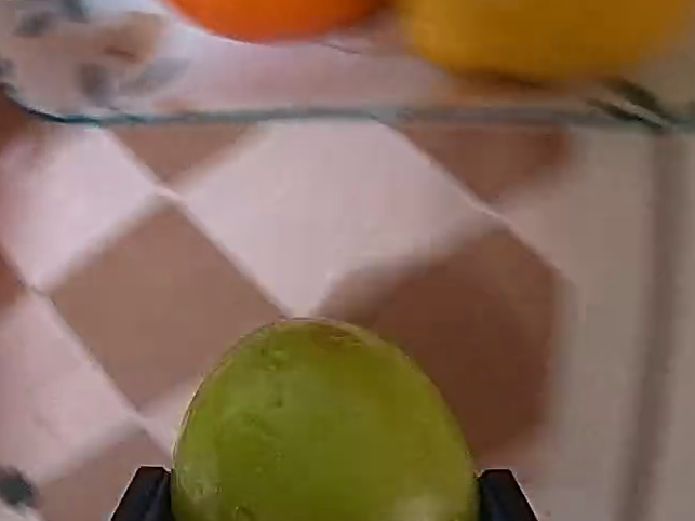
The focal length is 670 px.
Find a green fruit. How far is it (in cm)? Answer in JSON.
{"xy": [325, 497], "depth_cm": 8.6}
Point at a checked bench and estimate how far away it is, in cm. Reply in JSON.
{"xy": [217, 270], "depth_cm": 15.5}
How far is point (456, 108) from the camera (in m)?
0.134
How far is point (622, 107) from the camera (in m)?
0.127
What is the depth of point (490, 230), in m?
0.137
